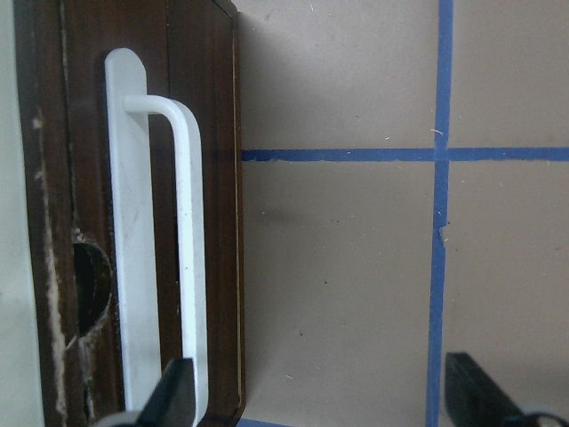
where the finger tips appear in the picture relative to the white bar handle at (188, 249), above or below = below
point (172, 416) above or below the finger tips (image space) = below
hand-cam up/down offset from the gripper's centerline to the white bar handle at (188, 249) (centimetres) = 4 up
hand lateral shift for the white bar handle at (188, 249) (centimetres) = 6 left
